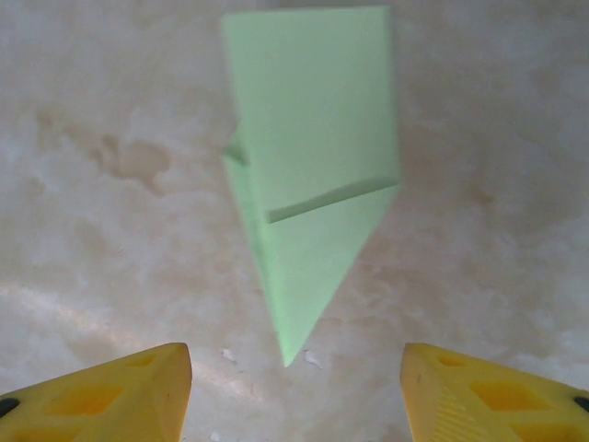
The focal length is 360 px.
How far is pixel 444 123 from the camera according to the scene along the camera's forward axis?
0.749ft

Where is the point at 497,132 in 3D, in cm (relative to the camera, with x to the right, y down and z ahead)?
(13.2, -6.0, 23.3)

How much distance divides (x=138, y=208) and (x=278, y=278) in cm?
9.2

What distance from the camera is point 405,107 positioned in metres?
0.224

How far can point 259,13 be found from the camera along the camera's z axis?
0.208m

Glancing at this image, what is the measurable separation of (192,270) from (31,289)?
92 mm

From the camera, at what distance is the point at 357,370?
0.236 m

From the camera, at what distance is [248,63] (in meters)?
0.210

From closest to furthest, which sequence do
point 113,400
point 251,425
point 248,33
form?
point 113,400 → point 248,33 → point 251,425

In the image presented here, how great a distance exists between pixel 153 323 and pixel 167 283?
0.086ft

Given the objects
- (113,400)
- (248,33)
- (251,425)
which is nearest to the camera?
(113,400)

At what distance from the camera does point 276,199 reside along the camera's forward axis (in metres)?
0.219

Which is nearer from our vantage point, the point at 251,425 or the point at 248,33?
the point at 248,33

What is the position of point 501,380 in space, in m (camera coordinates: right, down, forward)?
(0.041, 0.031, 0.071)

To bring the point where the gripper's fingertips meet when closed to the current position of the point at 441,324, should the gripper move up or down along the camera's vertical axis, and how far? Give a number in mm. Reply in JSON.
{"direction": "down", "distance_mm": 31}

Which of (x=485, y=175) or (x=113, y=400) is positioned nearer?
(x=113, y=400)

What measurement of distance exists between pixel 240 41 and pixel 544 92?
7.78 inches

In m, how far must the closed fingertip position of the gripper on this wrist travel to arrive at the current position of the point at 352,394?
0.167

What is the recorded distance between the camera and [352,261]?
0.751 ft

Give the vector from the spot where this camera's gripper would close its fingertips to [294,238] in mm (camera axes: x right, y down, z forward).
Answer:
(-1, -27, 130)

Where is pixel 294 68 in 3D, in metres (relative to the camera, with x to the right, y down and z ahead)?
(0.000, -0.093, 0.214)

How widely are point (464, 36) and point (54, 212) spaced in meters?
0.268

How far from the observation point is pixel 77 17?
19.7 cm

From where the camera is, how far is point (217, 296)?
22.0cm

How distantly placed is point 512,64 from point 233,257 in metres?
0.215

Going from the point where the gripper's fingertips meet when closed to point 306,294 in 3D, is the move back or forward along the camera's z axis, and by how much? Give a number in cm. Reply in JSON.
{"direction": "forward", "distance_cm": 13.4}
